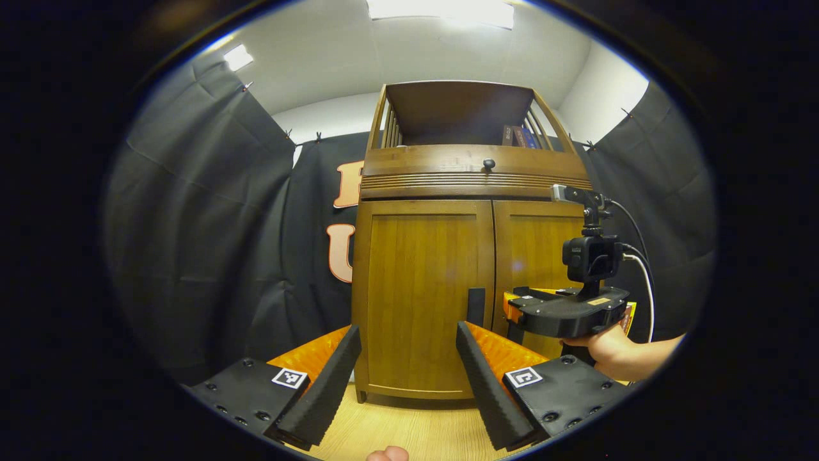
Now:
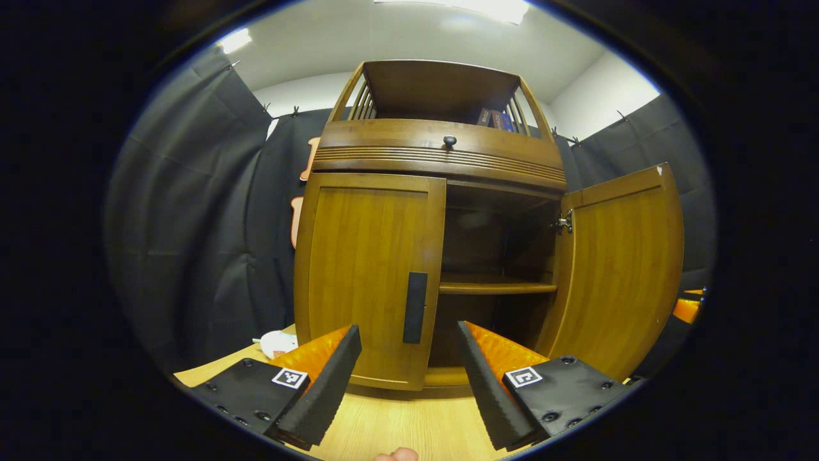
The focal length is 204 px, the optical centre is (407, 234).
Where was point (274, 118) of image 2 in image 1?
[297, 144]
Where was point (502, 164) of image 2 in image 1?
[537, 181]
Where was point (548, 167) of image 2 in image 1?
[576, 179]
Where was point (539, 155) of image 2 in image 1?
[566, 168]
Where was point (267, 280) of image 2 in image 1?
[305, 303]
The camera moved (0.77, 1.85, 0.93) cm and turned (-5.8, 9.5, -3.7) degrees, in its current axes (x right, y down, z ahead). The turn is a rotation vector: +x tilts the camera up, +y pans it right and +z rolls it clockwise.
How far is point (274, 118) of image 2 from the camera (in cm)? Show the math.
Match in image 1: (297, 144)
Lens distortion: too large to triangulate
Estimated depth ≈ 98.2 cm
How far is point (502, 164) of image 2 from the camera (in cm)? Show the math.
Match in image 1: (537, 181)
Lens distortion: too large to triangulate
Estimated depth ≈ 34.9 cm
